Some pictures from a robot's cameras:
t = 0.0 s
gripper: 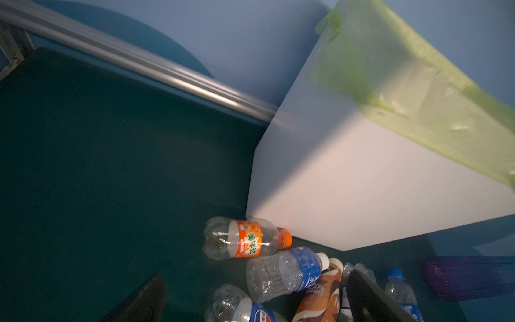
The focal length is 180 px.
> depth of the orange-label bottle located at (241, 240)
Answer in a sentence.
The distance between the camera and the orange-label bottle located at (241, 240) comes out to 27.5 cm.
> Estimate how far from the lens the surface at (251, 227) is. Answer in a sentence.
The distance between the lens and the surface at (251, 227) is 29.3 cm.
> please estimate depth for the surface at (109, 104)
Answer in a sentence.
The surface at (109, 104) sits 35.0 cm from the camera.
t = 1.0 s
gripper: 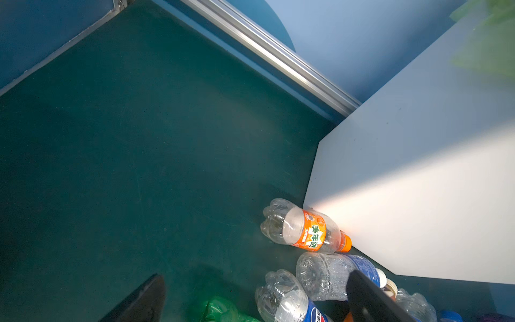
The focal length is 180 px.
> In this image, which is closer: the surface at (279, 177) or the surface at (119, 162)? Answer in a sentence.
Between the surface at (279, 177) and the surface at (119, 162), the one closer to the camera is the surface at (119, 162).
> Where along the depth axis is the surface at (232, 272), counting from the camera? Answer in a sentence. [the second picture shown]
The depth of the surface at (232, 272) is 25.0 cm.
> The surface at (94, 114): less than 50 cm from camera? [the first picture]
yes
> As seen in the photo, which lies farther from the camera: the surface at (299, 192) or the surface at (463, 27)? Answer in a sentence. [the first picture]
As for the surface at (299, 192) and the surface at (463, 27), the farther away is the surface at (463, 27).
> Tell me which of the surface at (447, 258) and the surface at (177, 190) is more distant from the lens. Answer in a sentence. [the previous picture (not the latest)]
Of the surface at (447, 258) and the surface at (177, 190), the more remote from the camera is the surface at (447, 258).
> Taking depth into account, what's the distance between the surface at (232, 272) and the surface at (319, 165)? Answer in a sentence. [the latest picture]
The straight-line distance between the surface at (232, 272) and the surface at (319, 165) is 23.7 cm.
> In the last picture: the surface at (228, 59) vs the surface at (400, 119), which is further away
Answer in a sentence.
Between the surface at (228, 59) and the surface at (400, 119), the object deeper in the scene is the surface at (228, 59).
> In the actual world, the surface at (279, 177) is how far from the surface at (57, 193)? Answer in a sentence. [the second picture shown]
The estimated distance from the surface at (57, 193) to the surface at (279, 177) is 30.3 cm.
